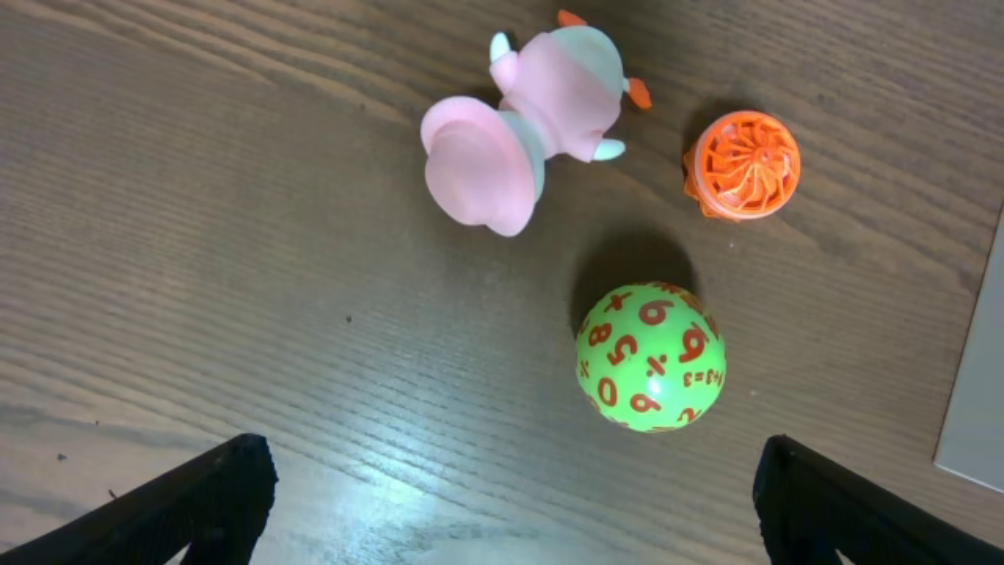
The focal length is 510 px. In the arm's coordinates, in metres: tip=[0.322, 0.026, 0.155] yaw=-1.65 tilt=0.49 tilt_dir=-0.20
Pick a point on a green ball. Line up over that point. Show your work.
Green ball: pixel (650, 344)
Where the gripper would land: (481, 357)
Error right in the picture ≈ 0.065 m
Error up in the picture ≈ 0.013 m
Picture right, in the arm's axes = (cos(yaw), sin(yaw)) = (cos(-1.65), sin(-1.65)) = (-0.079, -0.997)
Picture up, in the arm's axes = (-sin(yaw), cos(yaw)) = (0.997, -0.079)
Move = error right × picture right + error up × picture up = 0.065 × (-0.079, -0.997) + 0.013 × (0.997, -0.079) = (0.008, -0.066) m
Target = tip + move = (0.322, 0.026) + (0.008, -0.066) = (0.330, -0.040) m
Length of the move = √(0.008² + (-0.066)²) = 0.066 m
Already lined up (within 0.02 m)? 0.066 ≥ 0.02, so no
